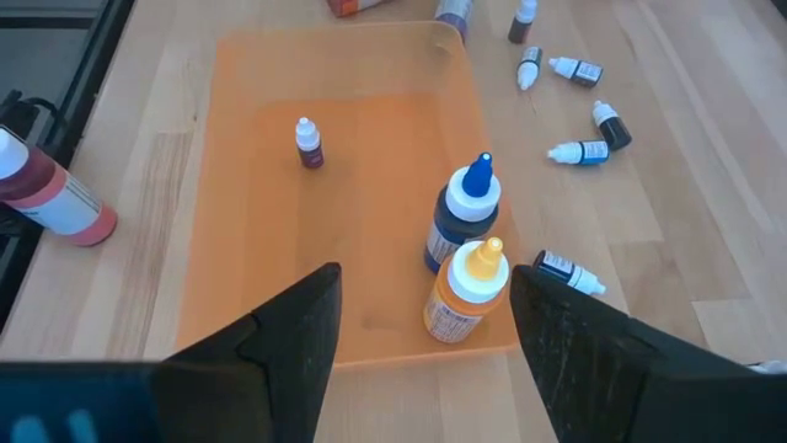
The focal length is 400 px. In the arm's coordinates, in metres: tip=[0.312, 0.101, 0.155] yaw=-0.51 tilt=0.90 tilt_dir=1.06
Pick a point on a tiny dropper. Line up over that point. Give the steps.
Tiny dropper: pixel (306, 140)
Spot straight below the gripper: (410, 385)
Offset right in the image ≈ -0.076 m
Offset up in the image ≈ 0.161 m
Image right, in the arm's axes = (cos(yaw), sin(yaw)) = (cos(-0.51), sin(-0.51)) = (0.873, -0.488)
Image up, in the arm's axes = (-sin(yaw), cos(yaw)) = (0.488, 0.873)
Move = offset right · image right + offset up · image up = -0.076 · (0.873, -0.488) + 0.161 · (0.488, 0.873) = (0.012, 0.178) m
Target = tip + move = (0.312, 0.101) + (0.012, 0.178) = (0.324, 0.279) m
Distance to move = √(0.012² + 0.178²) = 0.178 m
Lined up before the move (within 0.02 m)? 0.178 ≥ 0.02, so no
